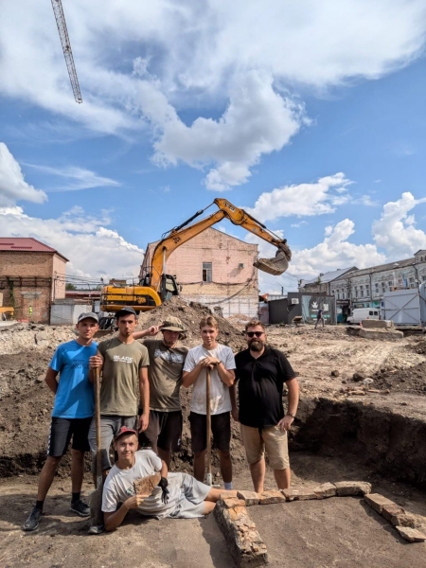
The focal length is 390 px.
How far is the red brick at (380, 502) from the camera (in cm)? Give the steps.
Edges: (363, 495), (396, 504)
True size ~ 31.9 cm
Size in pixels = sqrt((396 - 363)**2 + (504 - 495)**2) = 34 px
Distance from the camera = focal length * true size / size in pixels = 390 * 31.9 / 34 = 365.9 cm
